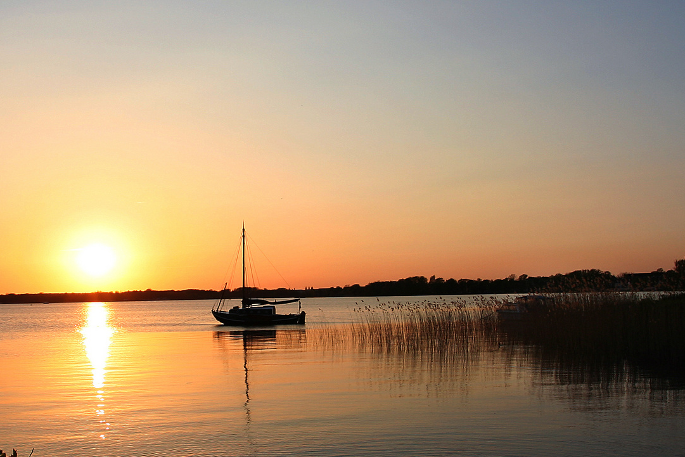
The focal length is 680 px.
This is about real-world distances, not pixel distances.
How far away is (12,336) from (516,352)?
138 ft

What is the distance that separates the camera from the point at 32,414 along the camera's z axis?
17572 millimetres

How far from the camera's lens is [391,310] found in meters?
40.4

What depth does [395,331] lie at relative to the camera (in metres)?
36.2

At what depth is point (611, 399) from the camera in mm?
17202

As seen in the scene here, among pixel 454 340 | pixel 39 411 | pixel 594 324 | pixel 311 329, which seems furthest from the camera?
pixel 311 329

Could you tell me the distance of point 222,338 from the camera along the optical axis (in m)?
48.4

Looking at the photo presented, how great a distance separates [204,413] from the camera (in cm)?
1715

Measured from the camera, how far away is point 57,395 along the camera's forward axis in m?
21.3

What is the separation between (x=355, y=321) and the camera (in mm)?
64504

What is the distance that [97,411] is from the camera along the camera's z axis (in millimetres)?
17782

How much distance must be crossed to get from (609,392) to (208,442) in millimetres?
11228

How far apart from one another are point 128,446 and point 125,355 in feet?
79.0

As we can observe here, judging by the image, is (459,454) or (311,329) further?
(311,329)

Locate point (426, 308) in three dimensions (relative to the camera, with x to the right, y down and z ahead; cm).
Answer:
(459, 437, 3646)

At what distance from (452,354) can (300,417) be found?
14930 millimetres

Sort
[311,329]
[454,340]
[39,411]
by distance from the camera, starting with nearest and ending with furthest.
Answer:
[39,411], [454,340], [311,329]

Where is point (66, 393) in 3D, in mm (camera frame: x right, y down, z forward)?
(-8669, 5235, 21478)

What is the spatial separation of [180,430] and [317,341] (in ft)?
87.3

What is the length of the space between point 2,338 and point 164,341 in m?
14.4

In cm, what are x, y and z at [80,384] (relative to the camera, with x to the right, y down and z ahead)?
(-919, 551, 2397)

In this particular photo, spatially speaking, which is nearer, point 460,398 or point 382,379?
point 460,398
